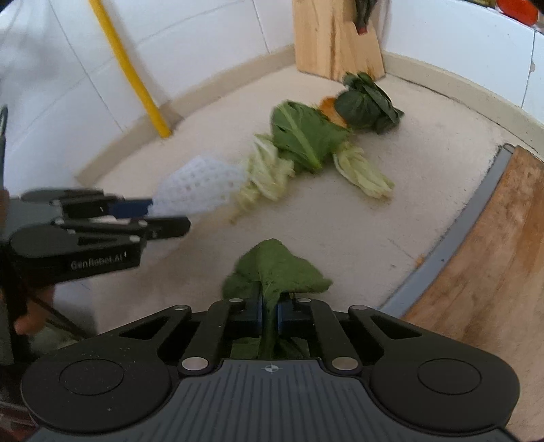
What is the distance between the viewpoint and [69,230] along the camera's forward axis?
121 mm

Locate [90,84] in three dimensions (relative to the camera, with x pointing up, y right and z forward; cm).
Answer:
(23.4, -29.2, 28.2)

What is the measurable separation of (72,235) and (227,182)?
124mm

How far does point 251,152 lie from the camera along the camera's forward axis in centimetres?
28.8

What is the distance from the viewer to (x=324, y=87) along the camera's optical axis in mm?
353

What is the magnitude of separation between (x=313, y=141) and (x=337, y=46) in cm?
20.8

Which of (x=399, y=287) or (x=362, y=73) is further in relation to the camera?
(x=362, y=73)

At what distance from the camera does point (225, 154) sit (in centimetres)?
30.3

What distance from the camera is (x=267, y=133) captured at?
0.309m

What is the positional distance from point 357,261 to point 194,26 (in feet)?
1.444

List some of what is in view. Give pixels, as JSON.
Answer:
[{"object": "dark green leaf", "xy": [275, 269]}]

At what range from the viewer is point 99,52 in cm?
25.6

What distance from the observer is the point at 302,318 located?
9.0cm

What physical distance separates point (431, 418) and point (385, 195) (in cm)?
19.6

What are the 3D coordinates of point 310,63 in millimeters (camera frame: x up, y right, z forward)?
(292, 68, 374)

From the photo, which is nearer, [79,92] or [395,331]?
[395,331]

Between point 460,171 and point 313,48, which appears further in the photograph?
point 313,48

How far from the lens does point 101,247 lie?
122 millimetres
